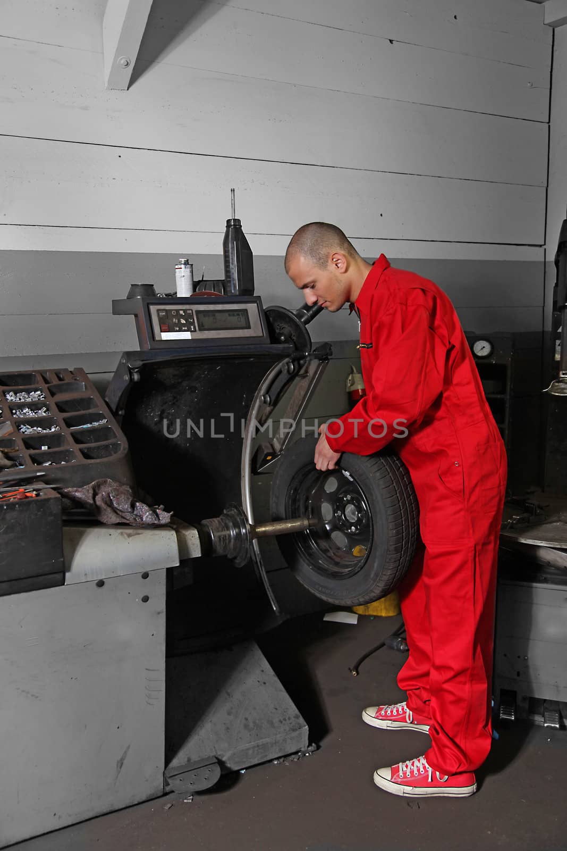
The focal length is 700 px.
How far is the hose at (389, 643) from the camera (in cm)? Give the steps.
Opposite edges: (353, 676), (405, 632)
Real size ≈ 26.0 cm
Apparent size = √((405 − 353)² + (676 − 632)²) = 68 px
Distance from the camera = focal length × real size ÷ apparent size = 700 × 26.0 ÷ 68 = 267.6 cm
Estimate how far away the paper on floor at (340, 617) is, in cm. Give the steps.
Opposite edges: (324, 615), (358, 619)
Real size ≈ 14.4 cm
Apparent size = √((358 − 324)² + (619 − 615)²) = 34 px
Distance from the camera = focal length × real size ÷ apparent size = 700 × 14.4 ÷ 34 = 296.5 cm
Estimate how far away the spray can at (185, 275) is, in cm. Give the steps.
Opposite edges: (183, 258), (185, 297)
Real size ≈ 11.9 cm
Apparent size = √((185 − 183)² + (297 − 258)²) = 39 px
Distance from the camera = focal length × real size ÷ apparent size = 700 × 11.9 ÷ 39 = 213.6 cm
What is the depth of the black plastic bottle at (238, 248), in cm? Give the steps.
Opposite edges: (233, 188), (238, 296)
Real size ≈ 34.4 cm
Apparent size = √((238 − 233)² + (296 − 188)²) = 108 px
Distance from the camera = focal length × real size ÷ apparent size = 700 × 34.4 ÷ 108 = 223.0 cm
